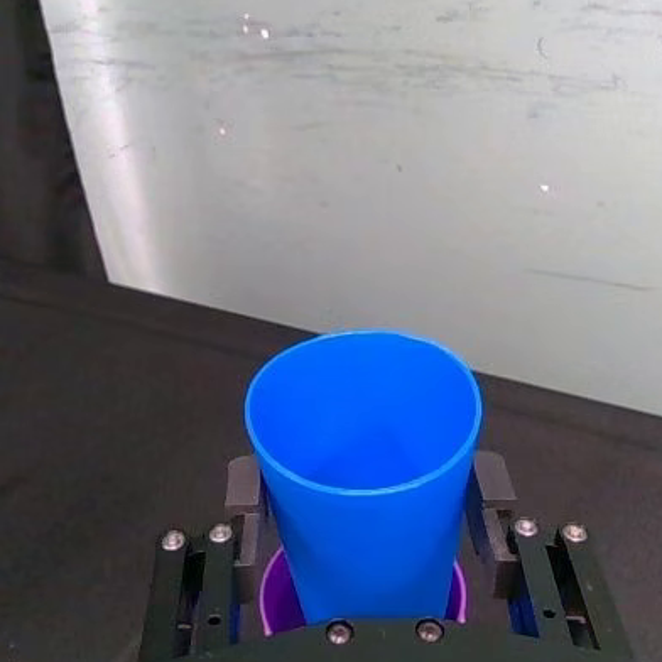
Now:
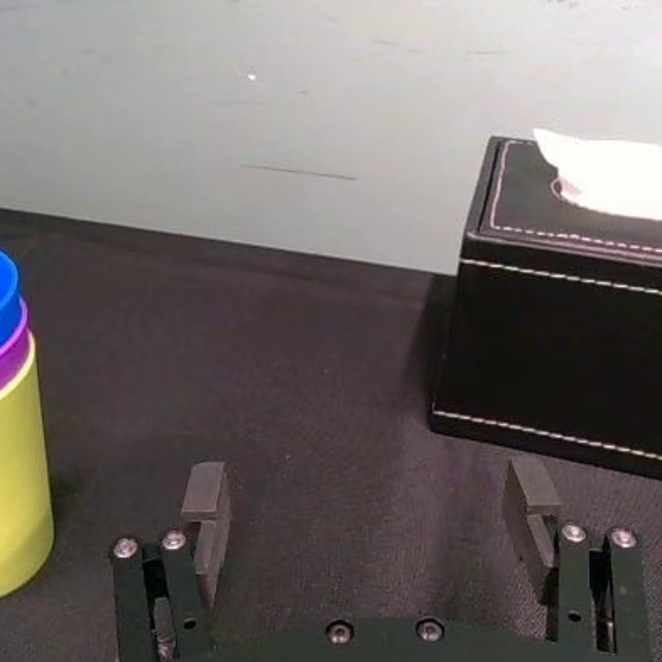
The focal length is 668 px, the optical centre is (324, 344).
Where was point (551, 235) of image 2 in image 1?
out of view
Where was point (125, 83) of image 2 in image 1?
[415, 191]
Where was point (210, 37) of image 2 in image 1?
[505, 151]
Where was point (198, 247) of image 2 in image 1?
[513, 394]
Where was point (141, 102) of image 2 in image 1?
[428, 207]
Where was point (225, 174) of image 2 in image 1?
[506, 278]
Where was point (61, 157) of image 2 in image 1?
[346, 253]
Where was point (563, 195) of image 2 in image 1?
out of view
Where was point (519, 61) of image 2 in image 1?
out of view
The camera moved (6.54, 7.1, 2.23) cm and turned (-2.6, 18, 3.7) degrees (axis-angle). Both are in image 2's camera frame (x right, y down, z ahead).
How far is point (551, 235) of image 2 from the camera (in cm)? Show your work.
Match in image 1: out of view, so can't triangulate
Estimated depth ≈ 24.0 cm
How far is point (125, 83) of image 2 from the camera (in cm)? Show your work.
Match in image 1: (415, 191)
Lens distortion: small
With the camera's turn undone = (415, 191) rotated by (2.6, -18, -3.7) degrees = (192, 158)
Shift in y = 158 - 83 = 75 px
Pixels from centre = 158 - 344 = -186 px
Depth = (focal length × move down - pixels from centre × move ahead) / shift = (668 × 7.1 - (-186) × 2.23) / 75 = (4742.8 - (-414.78)) / 75 = 5157.58 / 75 = 68.8 cm
